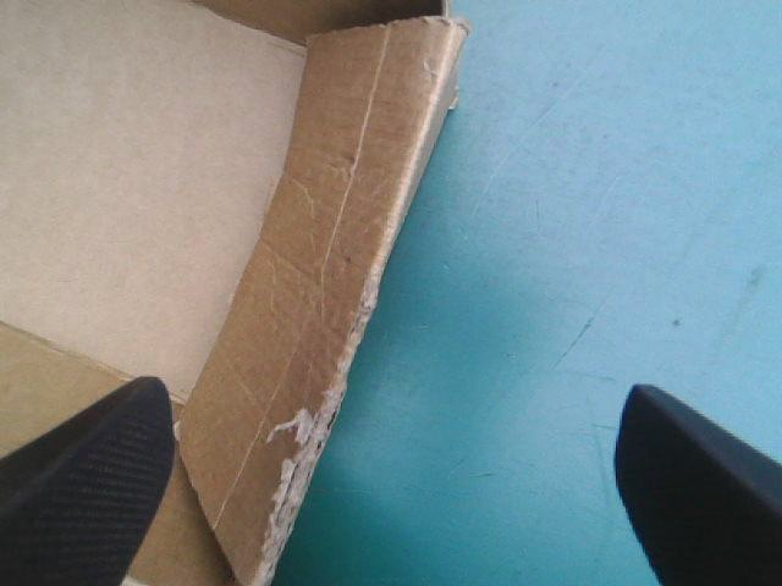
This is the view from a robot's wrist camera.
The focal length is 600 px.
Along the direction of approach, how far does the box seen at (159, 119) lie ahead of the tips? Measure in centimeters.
about 18.0 cm
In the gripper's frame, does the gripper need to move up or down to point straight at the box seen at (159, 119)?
up
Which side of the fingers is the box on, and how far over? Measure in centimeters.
left 10.7 cm
